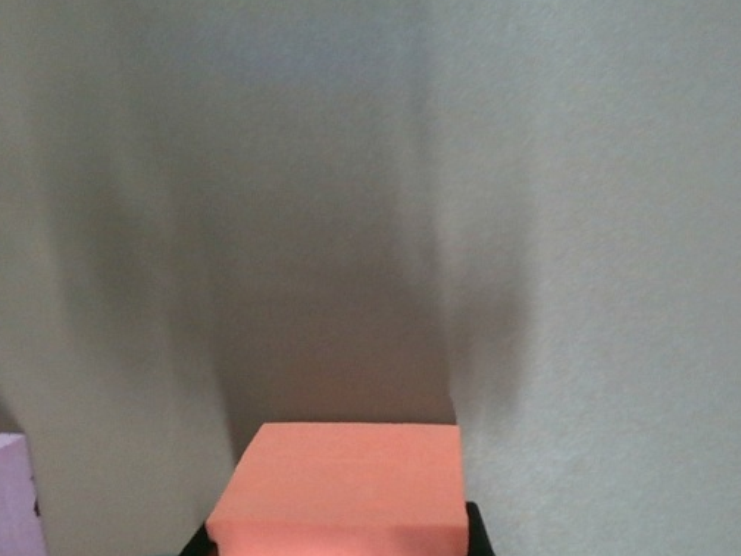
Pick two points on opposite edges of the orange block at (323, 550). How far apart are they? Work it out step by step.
Physical span ≈ 5.4 cm
Endpoints: (221, 550), (465, 550)
Span in the image = 465 − 221 = 244 px
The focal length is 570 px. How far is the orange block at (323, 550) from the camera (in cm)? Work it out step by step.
Distance = focal length × physical span / span in the image = 570 × 5.4 / 244 = 12.6 cm
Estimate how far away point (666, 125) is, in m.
0.156
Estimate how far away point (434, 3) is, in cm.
15.5
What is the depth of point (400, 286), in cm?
17.2
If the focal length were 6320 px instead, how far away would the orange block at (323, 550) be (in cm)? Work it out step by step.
Distance = focal length × physical span / span in the image = 6320 × 5.4 / 244 = 139.9 cm
